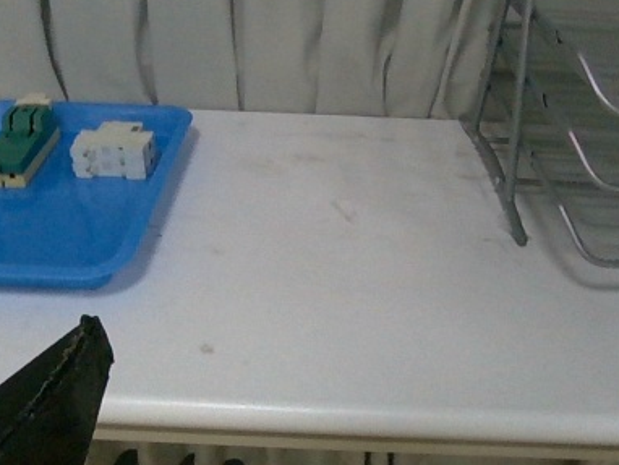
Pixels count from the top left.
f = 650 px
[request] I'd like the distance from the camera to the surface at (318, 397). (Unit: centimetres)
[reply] about 43.3 cm
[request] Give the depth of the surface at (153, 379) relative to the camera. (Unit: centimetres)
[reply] about 43.9 cm
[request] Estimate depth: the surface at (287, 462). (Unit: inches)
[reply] about 41.3 in
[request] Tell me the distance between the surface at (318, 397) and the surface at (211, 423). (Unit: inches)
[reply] about 2.8 in
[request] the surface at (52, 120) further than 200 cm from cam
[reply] no
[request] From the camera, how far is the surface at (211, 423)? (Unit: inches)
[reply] about 16.3 in
